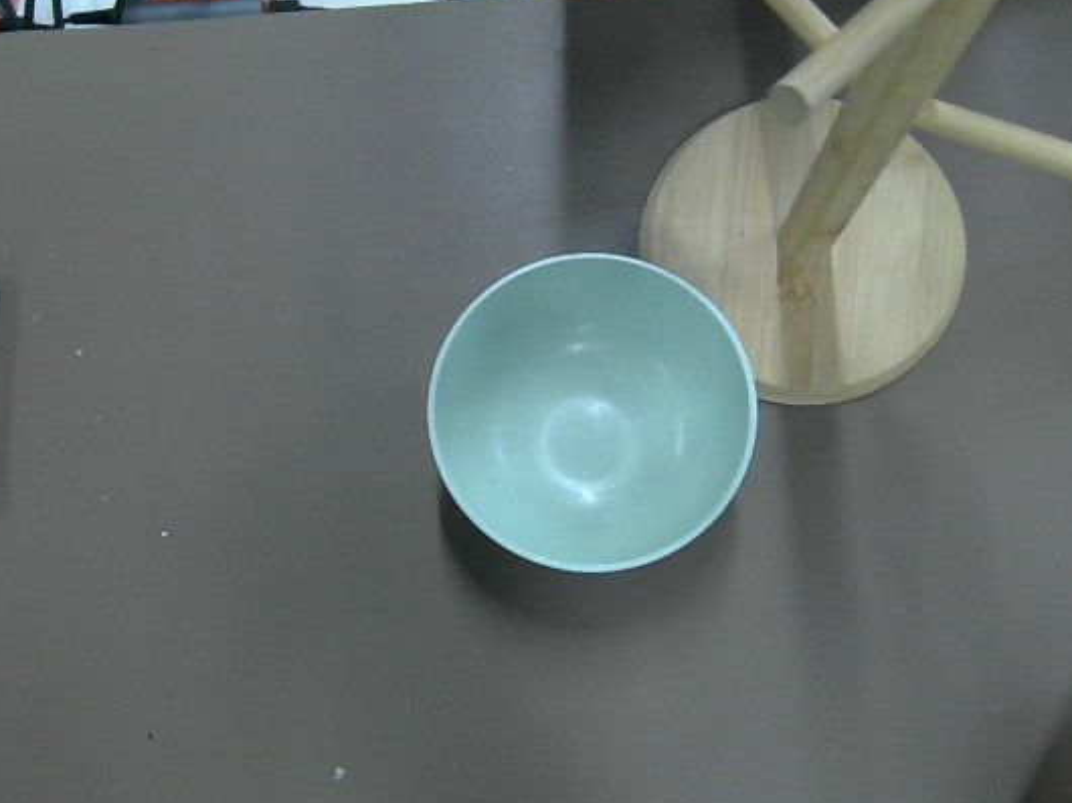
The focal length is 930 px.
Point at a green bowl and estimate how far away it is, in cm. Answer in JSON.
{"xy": [591, 391], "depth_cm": 42.9}
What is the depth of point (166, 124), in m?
0.481
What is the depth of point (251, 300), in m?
0.461
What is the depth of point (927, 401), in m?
0.432
